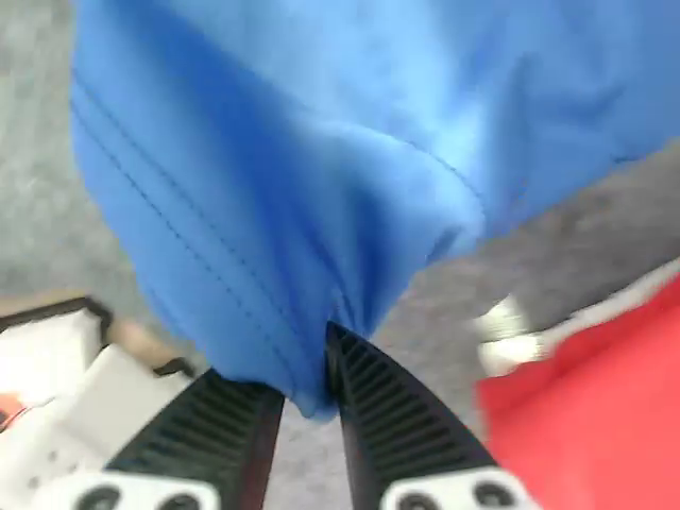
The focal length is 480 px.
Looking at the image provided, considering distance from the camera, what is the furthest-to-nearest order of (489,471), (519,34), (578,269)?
(578,269)
(519,34)
(489,471)

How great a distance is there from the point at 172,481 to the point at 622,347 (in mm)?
157

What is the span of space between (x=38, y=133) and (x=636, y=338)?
0.795 ft

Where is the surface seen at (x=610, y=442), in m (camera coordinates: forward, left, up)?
(0.174, -0.094, -0.068)

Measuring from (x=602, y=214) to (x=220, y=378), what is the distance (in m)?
0.162

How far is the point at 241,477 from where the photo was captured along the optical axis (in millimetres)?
80

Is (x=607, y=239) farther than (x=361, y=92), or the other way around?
(x=607, y=239)

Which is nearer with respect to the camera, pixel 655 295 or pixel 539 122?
pixel 539 122

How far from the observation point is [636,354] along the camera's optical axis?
16.6 cm

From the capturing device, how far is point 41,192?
0.680ft

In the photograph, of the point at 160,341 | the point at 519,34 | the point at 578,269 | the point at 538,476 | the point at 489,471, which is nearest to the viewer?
the point at 489,471

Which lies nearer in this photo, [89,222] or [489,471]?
[489,471]

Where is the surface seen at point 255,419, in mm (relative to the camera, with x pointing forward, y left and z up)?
(95, 19, -32)

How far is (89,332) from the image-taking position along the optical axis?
234mm

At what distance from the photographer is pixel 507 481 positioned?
0.250 ft

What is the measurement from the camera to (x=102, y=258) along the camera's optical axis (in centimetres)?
22.1

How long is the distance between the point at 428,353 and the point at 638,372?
0.296ft

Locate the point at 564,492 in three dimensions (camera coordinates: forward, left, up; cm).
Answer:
(18.2, -8.1, -9.0)

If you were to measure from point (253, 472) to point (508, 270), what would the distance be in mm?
152

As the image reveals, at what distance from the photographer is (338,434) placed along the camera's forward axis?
0.864ft

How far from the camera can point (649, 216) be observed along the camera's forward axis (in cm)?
19.2

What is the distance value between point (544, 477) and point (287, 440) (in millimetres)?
142

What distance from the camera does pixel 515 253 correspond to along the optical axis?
204 mm
